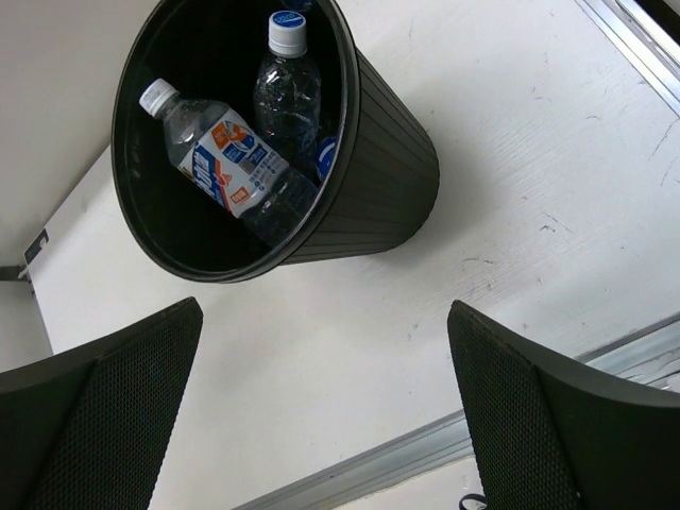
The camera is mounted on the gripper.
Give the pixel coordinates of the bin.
(383,181)
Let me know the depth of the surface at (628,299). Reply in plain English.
That's 15.6 inches.
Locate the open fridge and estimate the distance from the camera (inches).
I don't see any open fridge in this image.
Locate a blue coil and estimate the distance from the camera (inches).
I can't find the blue coil in this picture.
